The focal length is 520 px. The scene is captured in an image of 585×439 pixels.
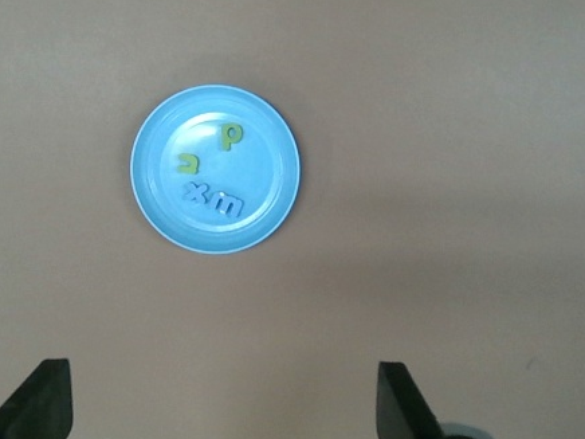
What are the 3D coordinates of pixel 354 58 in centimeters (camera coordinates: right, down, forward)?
(7.4, -19.3, 61.8)

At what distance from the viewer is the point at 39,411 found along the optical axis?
0.417 ft

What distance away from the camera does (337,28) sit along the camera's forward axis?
24.03 inches

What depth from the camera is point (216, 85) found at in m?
0.611

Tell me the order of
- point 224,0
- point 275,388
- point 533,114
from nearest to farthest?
1. point 224,0
2. point 533,114
3. point 275,388

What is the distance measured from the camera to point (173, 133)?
61.3cm

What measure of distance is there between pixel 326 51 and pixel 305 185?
162mm

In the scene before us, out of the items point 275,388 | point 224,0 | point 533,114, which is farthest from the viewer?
point 275,388

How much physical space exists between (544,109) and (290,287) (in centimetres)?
37.9

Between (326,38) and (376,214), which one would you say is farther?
(376,214)

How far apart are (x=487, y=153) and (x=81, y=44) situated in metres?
0.509

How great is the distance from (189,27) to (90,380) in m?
0.465

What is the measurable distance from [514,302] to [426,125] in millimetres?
256

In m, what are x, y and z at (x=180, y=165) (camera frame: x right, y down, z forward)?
(-0.135, -0.065, 0.618)

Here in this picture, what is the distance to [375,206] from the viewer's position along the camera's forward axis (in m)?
0.651

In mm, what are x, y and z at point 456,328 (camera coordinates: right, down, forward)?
(209, 138, 688)

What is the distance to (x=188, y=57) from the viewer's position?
1.980 feet

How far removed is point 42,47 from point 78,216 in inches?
8.18

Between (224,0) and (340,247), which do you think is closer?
(224,0)

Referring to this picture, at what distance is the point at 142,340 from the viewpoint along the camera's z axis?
2.178 ft

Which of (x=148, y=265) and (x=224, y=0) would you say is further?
(x=148, y=265)

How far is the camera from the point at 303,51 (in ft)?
2.009

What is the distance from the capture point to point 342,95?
0.624m
